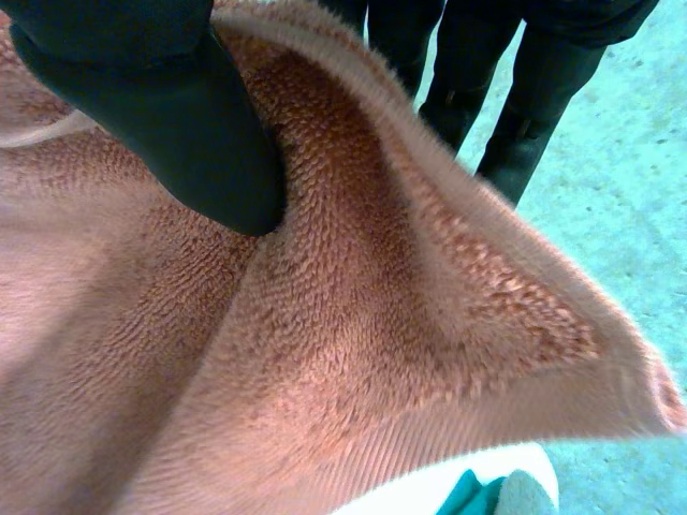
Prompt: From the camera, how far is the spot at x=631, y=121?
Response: roughly 51cm

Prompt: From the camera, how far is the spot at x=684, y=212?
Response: roughly 51cm

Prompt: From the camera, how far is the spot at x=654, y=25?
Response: roughly 49cm

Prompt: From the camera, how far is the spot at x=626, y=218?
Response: roughly 54cm

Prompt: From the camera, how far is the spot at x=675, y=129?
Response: roughly 50cm

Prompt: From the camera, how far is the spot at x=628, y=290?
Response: roughly 55cm

